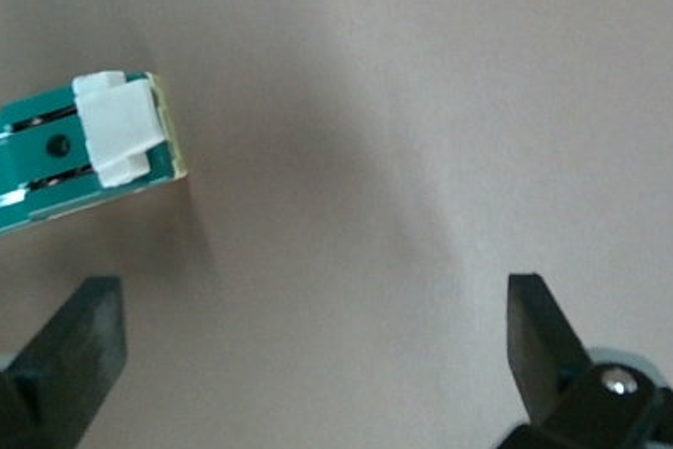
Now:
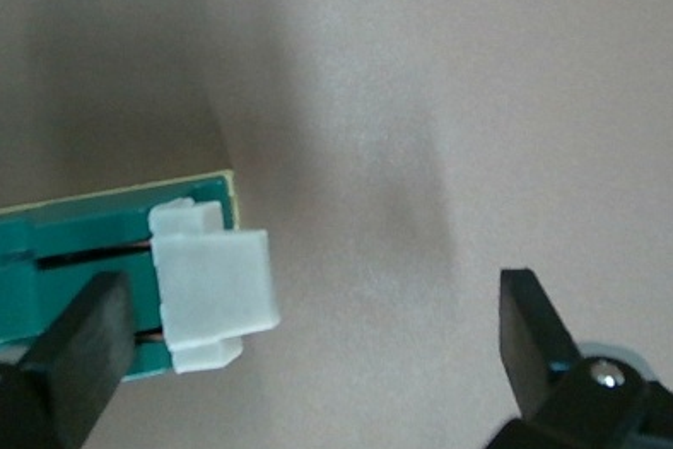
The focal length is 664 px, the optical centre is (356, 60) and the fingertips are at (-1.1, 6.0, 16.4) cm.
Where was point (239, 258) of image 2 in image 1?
[131, 99]
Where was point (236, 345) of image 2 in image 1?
[141, 163]
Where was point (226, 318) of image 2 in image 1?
[128, 140]
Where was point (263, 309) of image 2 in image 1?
[151, 130]
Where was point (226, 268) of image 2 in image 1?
[123, 108]
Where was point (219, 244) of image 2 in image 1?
[117, 94]
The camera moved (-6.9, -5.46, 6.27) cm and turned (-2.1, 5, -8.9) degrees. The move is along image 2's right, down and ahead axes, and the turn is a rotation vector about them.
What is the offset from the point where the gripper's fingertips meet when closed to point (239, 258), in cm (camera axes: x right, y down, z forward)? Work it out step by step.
Match in image 1: (131, 99)
Lens distortion: small
With the camera's turn undone = (131, 99) rotated by (2.1, -5, 8.9) degrees = (63, 35)
Shift in y = 35 - 258 = -223 px
Pixels from centre = 35 - 60 = -25 px
Depth = (focal length × move down - pixels from centre × move ahead) / shift = (664 × (-5.46) - (-25) × 6.27) / (-223) = (-3625.44 - (-156.75)) / (-223) = -3468.69 / (-223) = 15.6 cm
Right of the camera = (x - centre x) × depth / focal length = (239 - 356) × 15.6 / 664 = -2.7 cm
Down from the camera = (y - centre y) × depth / focal length = (258 - 60) × 15.6 / 664 = 4.7 cm
Offset = (right, down, depth) - fingertips = (-2.7, 4.7, 15.6) - (-1.1, 6.0, 16.4) = (-1.6, -1.3, -0.8) cm
Would the fingertips close on that exact spot? maybe
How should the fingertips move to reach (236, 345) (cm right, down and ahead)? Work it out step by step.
Match in image 1: (141, 163)
Lens distortion: small
With the camera's turn undone = (141, 163) rotated by (2.1, -5, 8.9) degrees = (64, 101)
Shift in y = 101 - 345 = -244 px
Pixels from centre = 101 - 60 = 41 px
Depth = (focal length × move down - pixels from centre × move ahead) / shift = (664 × (-5.46) - 41 × 6.27) / (-244) = (-3625.44 - 257.07) / (-244) = -3882.51 / (-244) = 15.9 cm
Right of the camera = (x - centre x) × depth / focal length = (236 - 356) × 15.9 / 664 = -2.9 cm
Down from the camera = (y - centre y) × depth / focal length = (345 - 60) × 15.9 / 664 = 6.8 cm
Offset = (right, down, depth) - fingertips = (-2.9, 6.8, 15.9) - (-1.1, 6.0, 16.4) = (-1.8, 0.8, -0.5) cm
Would the fingertips close on that exact spot? yes
